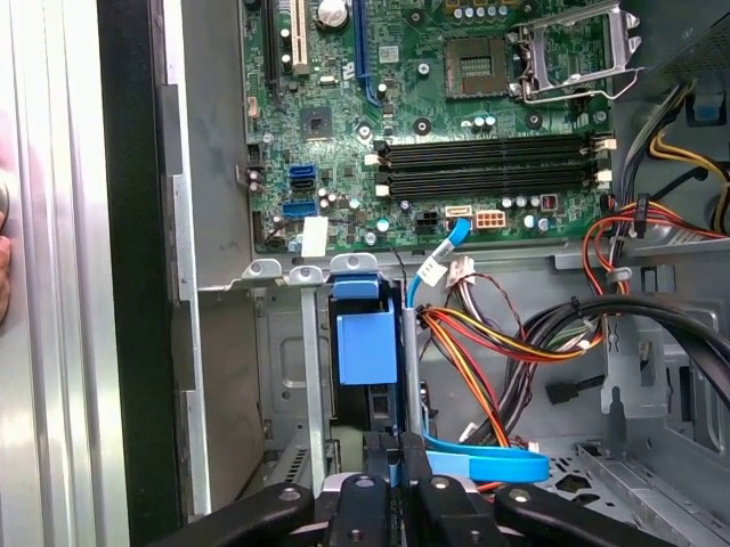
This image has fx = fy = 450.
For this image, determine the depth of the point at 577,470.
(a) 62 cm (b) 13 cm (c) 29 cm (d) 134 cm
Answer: (c)
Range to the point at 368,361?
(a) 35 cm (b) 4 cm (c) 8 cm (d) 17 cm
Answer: (d)
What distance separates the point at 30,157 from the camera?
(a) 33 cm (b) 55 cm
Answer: (a)
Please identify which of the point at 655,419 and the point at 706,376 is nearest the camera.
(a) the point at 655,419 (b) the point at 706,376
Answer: (b)
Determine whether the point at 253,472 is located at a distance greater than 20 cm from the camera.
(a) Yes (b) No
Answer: (a)
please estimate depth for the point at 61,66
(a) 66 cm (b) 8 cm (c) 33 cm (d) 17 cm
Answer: (c)
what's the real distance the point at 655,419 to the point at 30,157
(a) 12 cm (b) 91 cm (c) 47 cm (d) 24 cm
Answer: (c)
